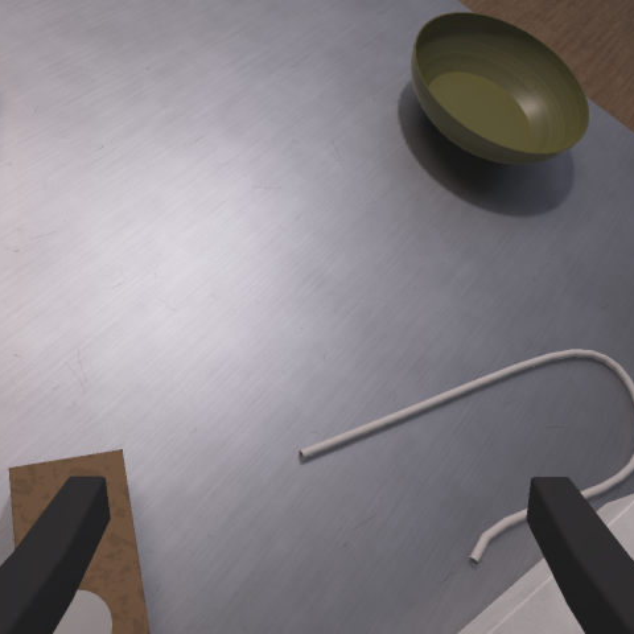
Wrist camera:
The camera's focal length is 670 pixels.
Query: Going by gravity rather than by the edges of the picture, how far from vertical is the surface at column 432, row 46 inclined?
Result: 39 degrees
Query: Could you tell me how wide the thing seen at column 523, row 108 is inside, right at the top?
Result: 0.117 metres
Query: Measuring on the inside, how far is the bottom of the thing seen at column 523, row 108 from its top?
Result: 0.030 metres
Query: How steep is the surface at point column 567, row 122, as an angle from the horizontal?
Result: 57 degrees
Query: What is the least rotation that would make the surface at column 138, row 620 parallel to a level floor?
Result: 0 degrees
